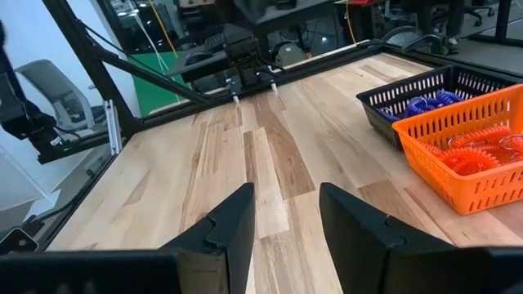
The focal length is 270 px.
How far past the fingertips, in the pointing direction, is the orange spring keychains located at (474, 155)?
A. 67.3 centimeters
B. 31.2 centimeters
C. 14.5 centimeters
C
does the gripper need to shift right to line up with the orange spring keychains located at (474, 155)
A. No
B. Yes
B
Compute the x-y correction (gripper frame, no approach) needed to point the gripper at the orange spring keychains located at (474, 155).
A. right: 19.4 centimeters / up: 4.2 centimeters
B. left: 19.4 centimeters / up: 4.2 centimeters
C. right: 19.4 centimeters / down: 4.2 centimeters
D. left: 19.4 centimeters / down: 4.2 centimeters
C
